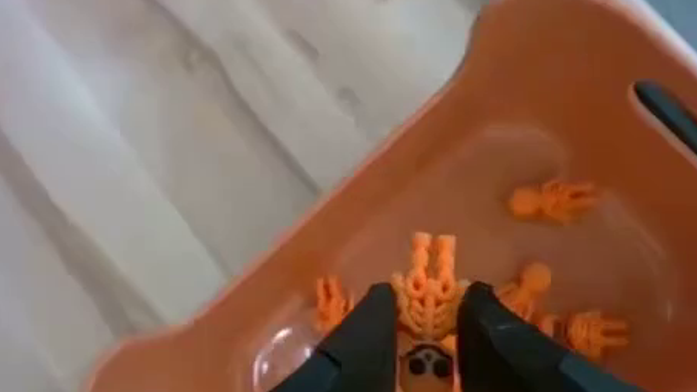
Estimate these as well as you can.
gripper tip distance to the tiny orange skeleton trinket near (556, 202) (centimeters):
12
